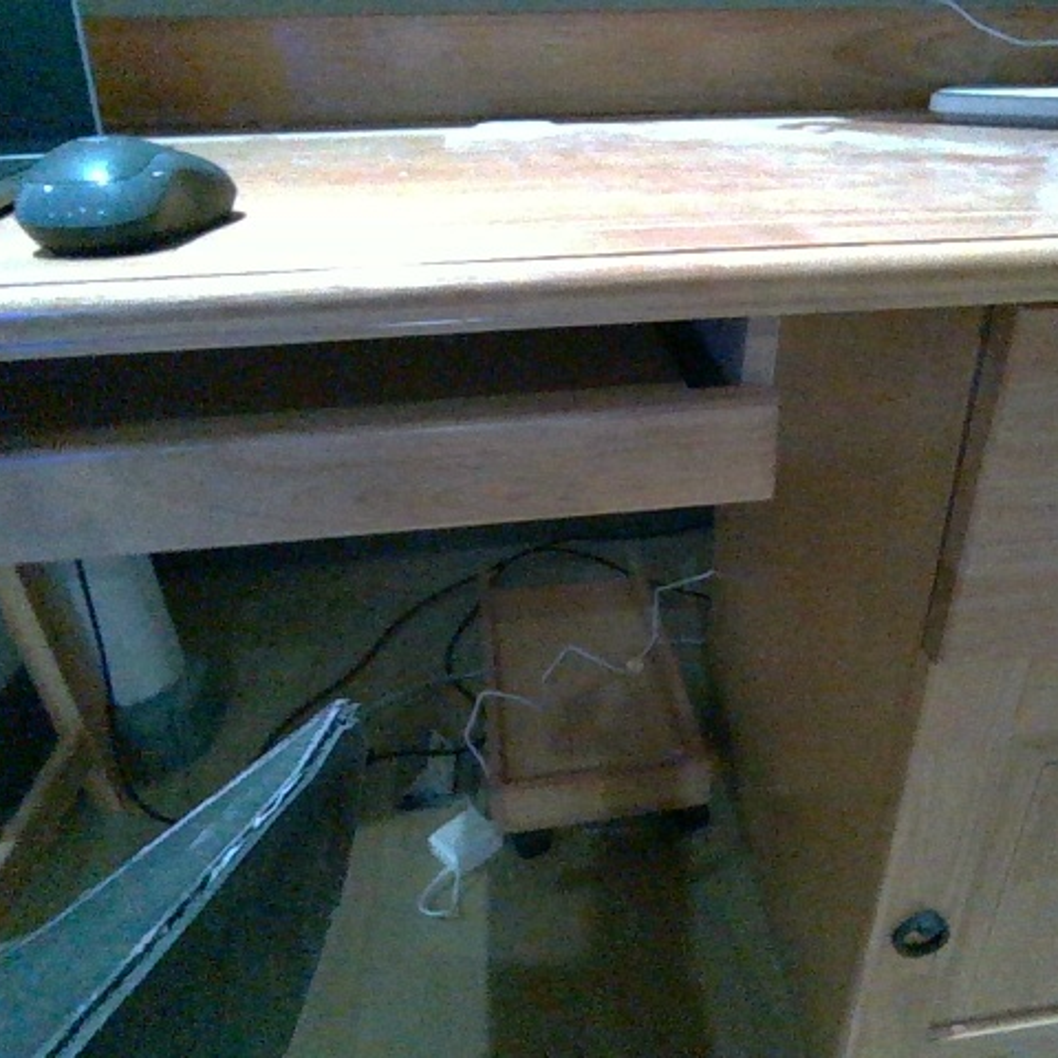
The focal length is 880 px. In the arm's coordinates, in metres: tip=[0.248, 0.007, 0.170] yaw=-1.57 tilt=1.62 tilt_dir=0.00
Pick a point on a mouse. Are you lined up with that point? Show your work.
Mouse: pixel (106, 192)
Going straight down, the gripper lands at: (712, 800)
Offset right in the image ≈ -0.205 m
Offset up in the image ≈ 0.263 m
Image right, in the arm's axes = (cos(yaw), sin(yaw)) = (cos(-1.57), sin(-1.57)) = (0.001, -1.000)
Image up, in the arm's axes = (-sin(yaw), cos(yaw)) = (1.000, 0.001)
Move = offset right × image right + offset up × image up = -0.205 × (0.001, -1.000) + 0.263 × (1.000, 0.001) = (0.263, 0.205) m
Target = tip + move = (0.248, 0.007) + (0.263, 0.205) = (0.511, 0.212) m
Length of the move = √(0.263² + 0.205²) = 0.333 m
Lined up (within 0.02 m)? 0.333 ≥ 0.02, so no
